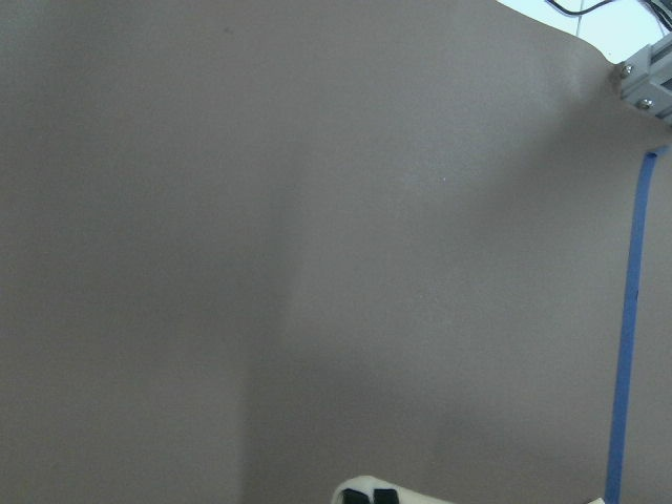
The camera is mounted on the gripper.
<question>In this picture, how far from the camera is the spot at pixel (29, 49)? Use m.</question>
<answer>~0.228m</answer>
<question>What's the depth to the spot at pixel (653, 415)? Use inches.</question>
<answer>~11.1in</answer>
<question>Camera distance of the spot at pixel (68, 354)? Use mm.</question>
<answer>~202mm</answer>
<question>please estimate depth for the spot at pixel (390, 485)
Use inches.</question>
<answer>~8.9in</answer>
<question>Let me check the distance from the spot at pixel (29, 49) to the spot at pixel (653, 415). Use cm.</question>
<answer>~38.3cm</answer>
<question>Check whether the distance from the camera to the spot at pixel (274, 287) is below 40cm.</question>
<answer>yes</answer>
